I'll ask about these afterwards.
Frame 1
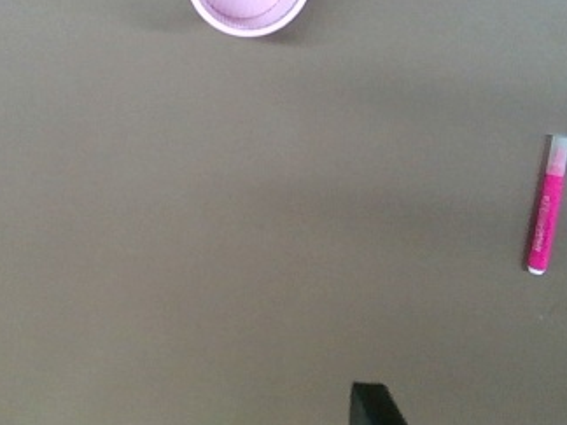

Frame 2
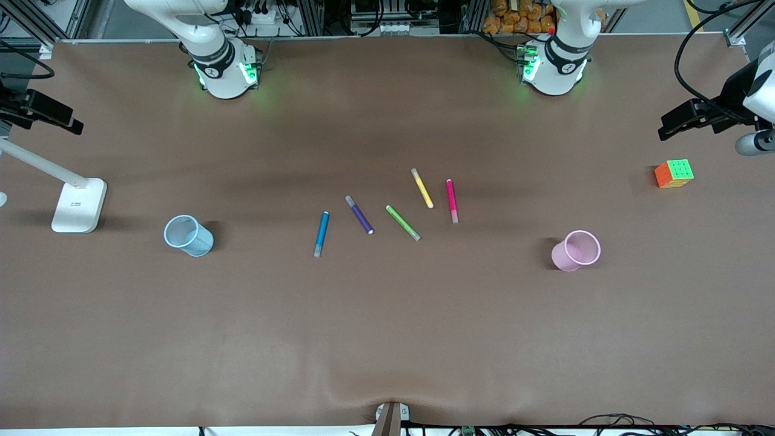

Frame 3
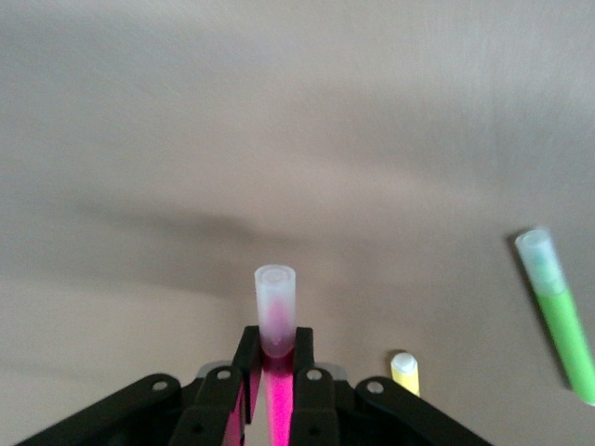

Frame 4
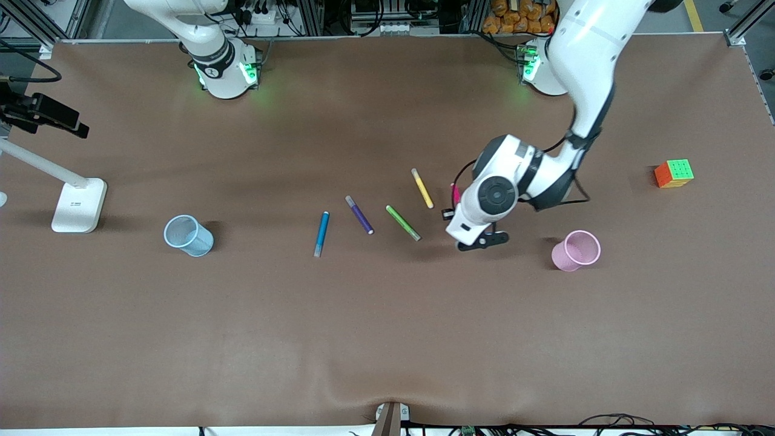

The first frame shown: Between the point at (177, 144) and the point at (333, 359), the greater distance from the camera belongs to the point at (333, 359).
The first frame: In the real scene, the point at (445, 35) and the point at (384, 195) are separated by 149 millimetres, point to point.
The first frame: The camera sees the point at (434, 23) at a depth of 587 millimetres.
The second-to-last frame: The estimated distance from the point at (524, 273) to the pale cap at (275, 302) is 150 millimetres.
